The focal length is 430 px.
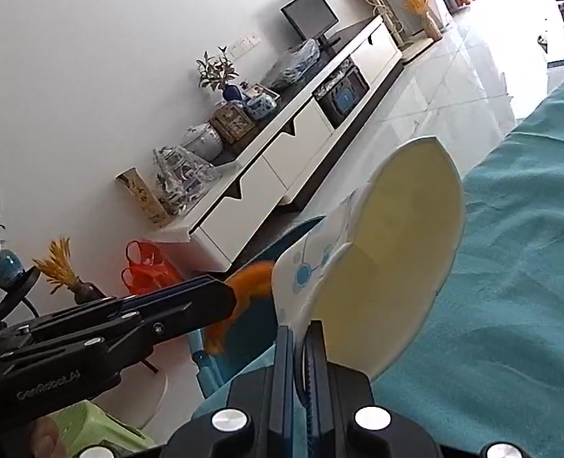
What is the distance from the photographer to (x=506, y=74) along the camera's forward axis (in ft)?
6.23

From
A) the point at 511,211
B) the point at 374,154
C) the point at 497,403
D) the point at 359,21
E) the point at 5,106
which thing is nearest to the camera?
the point at 497,403

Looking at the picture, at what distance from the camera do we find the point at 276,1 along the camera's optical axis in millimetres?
2488

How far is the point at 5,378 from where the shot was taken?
11.6 centimetres

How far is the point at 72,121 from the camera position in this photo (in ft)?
5.50

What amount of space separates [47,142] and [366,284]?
1856mm

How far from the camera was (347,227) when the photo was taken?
121 millimetres

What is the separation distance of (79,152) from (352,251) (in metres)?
1.86

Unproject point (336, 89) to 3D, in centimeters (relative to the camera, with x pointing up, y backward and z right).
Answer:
(76.2, -222.2, 29.3)

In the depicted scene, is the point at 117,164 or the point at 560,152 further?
the point at 117,164

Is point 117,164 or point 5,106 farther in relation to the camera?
point 117,164

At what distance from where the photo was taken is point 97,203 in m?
1.75

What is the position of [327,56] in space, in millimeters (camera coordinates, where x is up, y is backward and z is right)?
(1028, -2385, 269)

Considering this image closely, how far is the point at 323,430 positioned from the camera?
75mm

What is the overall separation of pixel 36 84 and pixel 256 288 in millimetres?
1855

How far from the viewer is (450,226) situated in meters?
0.13

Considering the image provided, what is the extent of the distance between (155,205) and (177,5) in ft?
3.68

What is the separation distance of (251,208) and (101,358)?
1.72 m

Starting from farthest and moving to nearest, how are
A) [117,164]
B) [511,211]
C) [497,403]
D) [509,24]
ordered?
[509,24]
[117,164]
[511,211]
[497,403]

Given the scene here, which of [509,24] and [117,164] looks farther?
[509,24]

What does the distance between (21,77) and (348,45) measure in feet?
5.95

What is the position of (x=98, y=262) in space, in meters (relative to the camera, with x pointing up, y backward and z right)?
(-0.146, -1.730, -0.801)

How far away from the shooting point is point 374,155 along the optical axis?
2046 millimetres
